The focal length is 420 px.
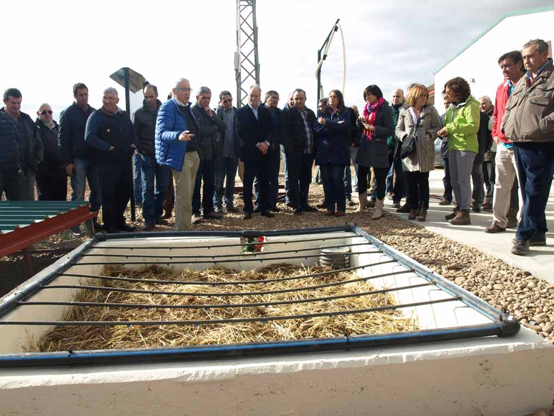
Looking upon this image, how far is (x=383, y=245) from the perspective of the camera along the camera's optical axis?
3.41m

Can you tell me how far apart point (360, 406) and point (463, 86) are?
15.4 ft

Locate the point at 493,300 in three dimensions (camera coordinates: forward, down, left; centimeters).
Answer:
(304, 67, -156)

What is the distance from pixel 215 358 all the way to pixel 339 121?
5014 millimetres

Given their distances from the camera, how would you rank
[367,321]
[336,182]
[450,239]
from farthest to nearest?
[336,182], [450,239], [367,321]

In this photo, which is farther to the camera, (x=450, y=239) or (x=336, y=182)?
(x=336, y=182)

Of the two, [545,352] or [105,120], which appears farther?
[105,120]

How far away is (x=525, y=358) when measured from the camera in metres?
1.75

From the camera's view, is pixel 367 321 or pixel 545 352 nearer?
pixel 545 352

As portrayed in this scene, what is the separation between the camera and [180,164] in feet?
16.3

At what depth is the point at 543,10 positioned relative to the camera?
15203 mm

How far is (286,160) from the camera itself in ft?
21.9

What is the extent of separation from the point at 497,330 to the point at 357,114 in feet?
20.0

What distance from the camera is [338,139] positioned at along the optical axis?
6.20 metres

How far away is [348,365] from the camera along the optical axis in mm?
1656

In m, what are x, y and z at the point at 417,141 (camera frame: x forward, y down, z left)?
(5.60, -0.88, -1.86)

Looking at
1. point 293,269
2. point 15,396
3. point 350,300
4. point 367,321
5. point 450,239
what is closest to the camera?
point 15,396

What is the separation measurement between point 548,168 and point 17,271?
18.0ft

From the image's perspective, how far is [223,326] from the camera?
8.39 ft

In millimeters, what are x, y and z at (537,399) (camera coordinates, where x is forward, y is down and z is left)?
(1794, 814, -1111)

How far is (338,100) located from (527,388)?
16.6ft

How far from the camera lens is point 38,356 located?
1645 mm

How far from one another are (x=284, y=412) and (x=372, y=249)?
2.27 m
